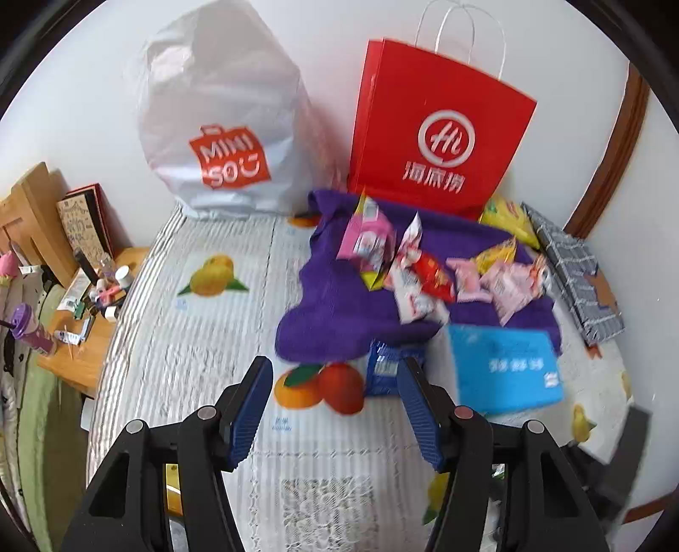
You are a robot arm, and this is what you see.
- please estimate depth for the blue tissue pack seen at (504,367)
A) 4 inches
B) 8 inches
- B
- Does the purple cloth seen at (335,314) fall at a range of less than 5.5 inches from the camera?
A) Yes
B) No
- B
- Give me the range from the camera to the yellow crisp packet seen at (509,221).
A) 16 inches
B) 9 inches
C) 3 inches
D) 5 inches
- A
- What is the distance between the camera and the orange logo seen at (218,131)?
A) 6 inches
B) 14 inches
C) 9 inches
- C
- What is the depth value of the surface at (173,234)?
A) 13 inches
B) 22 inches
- A
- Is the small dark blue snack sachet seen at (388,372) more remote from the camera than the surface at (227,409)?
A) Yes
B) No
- A
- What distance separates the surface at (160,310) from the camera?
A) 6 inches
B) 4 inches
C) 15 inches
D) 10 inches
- D
